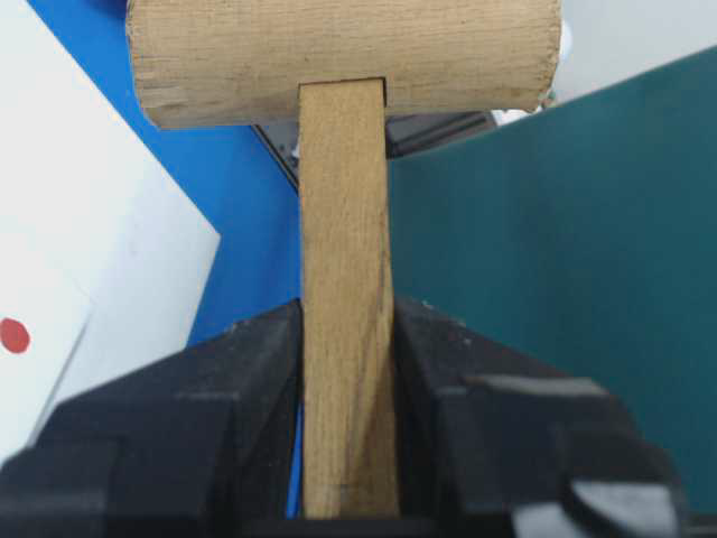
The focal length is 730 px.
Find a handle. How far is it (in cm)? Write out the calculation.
Pixel: (344, 225)
Edge pixels: (301, 300), (392, 298)
Span in pixels = √((392 − 301)² + (300 − 298)²) = 91 px
Real span ≈ 1.8 cm
Depth = focal length × real span / span in pixels = 730 × 1.8 / 91 = 14.4 cm
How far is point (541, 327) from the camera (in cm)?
50.1
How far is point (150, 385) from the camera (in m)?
0.087
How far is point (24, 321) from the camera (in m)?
0.360
